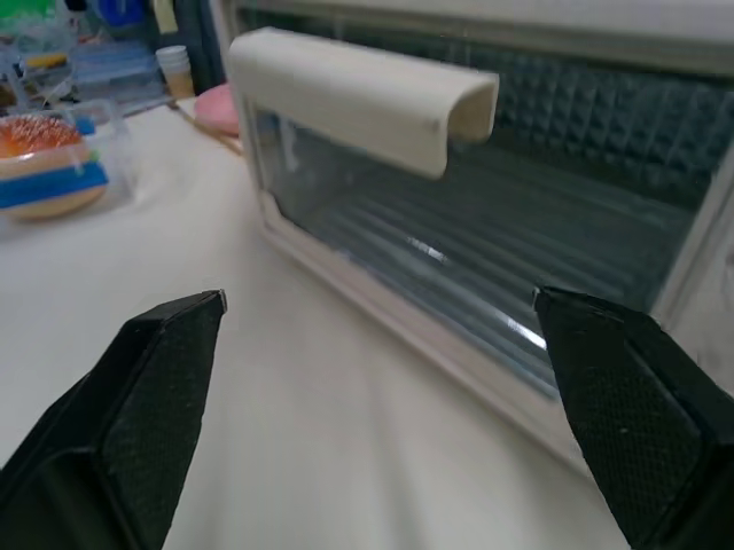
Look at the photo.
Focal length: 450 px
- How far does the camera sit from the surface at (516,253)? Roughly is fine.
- 11 in
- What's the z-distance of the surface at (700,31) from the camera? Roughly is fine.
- 4 in
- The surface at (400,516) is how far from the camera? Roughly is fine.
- 7 in
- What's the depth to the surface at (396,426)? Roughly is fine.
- 9 in
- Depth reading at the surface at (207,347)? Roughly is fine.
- 4 in
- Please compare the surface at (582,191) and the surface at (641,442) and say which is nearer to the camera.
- the surface at (641,442)
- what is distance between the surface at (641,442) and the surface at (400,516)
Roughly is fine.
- 6 in
